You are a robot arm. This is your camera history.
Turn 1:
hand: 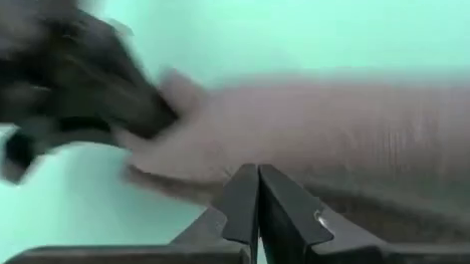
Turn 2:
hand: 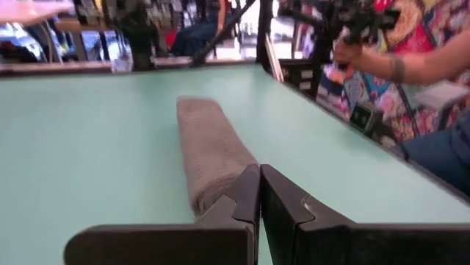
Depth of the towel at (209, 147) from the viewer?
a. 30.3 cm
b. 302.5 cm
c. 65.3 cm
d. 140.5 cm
a.
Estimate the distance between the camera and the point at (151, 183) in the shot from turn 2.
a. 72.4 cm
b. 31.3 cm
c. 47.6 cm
b.
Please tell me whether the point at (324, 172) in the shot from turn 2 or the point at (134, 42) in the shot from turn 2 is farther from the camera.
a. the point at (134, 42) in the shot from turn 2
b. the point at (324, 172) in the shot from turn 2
a.
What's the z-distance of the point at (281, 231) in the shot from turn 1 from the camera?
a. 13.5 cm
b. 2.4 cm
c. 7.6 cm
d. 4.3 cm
c.
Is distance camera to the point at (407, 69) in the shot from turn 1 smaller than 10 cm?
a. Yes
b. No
b.
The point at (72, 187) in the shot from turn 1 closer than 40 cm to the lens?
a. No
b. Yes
b.
